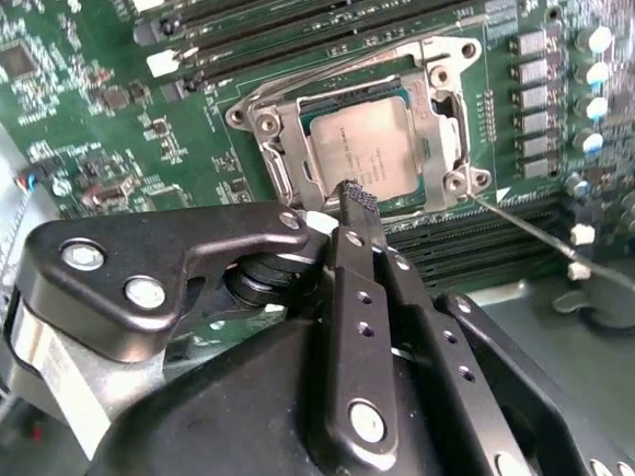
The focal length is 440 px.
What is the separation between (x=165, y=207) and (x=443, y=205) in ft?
0.408

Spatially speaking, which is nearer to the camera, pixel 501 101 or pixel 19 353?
pixel 19 353

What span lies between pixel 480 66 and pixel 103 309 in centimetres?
16.0

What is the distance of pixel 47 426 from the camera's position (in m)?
0.230

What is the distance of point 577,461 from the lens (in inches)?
3.24

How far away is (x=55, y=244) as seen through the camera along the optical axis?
0.071 meters

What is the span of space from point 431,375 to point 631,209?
165 millimetres

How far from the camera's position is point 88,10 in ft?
0.513

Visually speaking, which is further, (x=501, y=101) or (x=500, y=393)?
(x=501, y=101)

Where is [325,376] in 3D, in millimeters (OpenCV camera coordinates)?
(1, 23, 71)

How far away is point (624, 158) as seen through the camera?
0.617 ft

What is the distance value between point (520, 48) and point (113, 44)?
0.501ft

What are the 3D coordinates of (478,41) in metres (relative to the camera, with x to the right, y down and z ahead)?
(0.061, -0.075, 0.162)

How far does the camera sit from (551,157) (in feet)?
0.614

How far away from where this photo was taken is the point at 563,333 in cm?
19.8

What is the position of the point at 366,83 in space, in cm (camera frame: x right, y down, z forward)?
(1.8, -5.6, 15.7)

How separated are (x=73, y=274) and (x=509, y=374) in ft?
0.317

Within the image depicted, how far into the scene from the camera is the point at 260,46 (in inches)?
6.30

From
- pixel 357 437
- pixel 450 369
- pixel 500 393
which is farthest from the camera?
pixel 500 393

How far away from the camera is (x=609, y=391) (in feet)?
0.558

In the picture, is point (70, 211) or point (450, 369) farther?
point (70, 211)

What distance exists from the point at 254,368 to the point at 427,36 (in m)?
0.140

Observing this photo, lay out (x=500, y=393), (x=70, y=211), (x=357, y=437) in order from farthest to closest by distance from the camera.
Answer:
(x=70, y=211) → (x=500, y=393) → (x=357, y=437)
